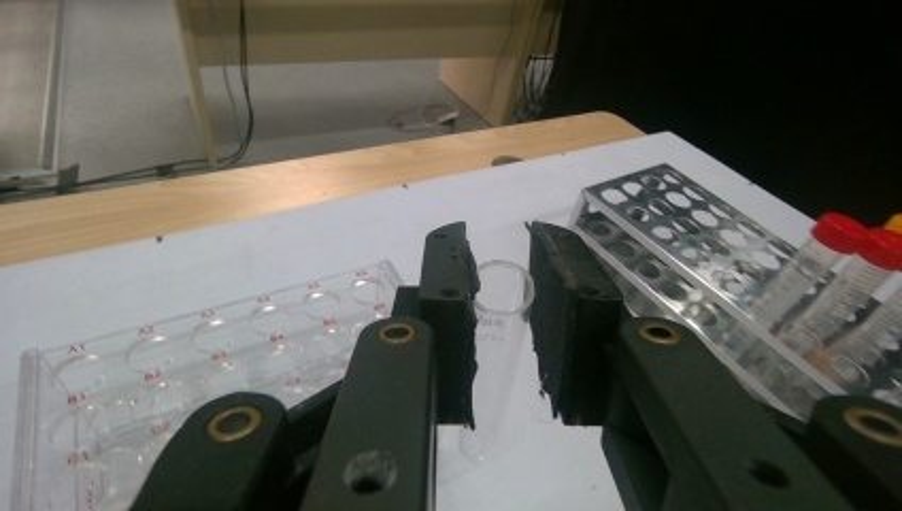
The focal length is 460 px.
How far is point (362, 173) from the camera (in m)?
0.463
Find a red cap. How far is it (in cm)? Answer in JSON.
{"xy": [837, 231], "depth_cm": 22.0}
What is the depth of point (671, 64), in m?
1.182
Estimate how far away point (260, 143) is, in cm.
163.9
